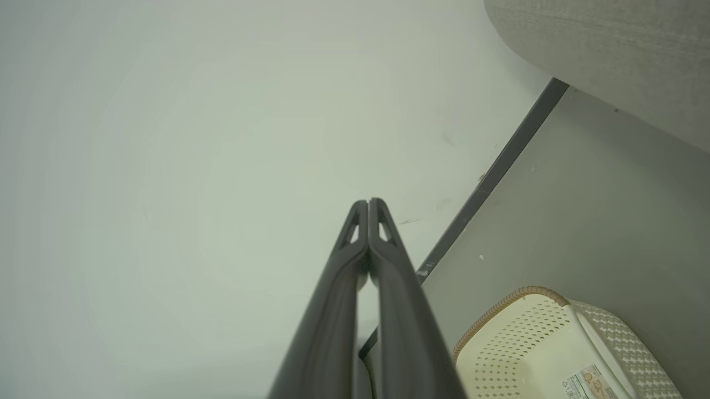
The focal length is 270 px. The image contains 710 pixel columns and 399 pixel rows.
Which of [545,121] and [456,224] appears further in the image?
[456,224]

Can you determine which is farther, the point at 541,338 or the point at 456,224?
the point at 456,224

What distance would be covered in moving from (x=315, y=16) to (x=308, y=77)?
0.297 feet

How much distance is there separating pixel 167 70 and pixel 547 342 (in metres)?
0.756

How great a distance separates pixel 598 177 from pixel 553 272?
0.578ft

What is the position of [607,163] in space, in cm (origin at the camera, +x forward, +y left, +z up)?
(41.9, -39.8, 5.4)

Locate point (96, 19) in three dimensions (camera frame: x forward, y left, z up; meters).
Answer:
(0.358, 0.360, 0.249)

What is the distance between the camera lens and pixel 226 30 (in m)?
0.402

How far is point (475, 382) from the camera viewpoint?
19.13 inches

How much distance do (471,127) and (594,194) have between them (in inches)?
10.12

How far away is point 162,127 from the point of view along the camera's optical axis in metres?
0.442

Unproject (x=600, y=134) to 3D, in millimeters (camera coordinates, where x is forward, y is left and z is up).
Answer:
(436, -401, 103)

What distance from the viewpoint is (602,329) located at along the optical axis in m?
0.291

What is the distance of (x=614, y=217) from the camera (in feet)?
1.302

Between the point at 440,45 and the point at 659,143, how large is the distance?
1.155 feet

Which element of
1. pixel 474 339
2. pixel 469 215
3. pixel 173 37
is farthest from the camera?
pixel 469 215

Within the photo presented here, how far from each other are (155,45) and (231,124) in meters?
0.148

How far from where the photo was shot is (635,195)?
37.5 centimetres

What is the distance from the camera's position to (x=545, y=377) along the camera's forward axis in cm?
44.5

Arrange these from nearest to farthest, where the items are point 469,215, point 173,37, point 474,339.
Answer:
point 173,37, point 474,339, point 469,215

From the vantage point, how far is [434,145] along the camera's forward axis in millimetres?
598

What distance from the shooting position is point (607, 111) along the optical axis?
43.0cm
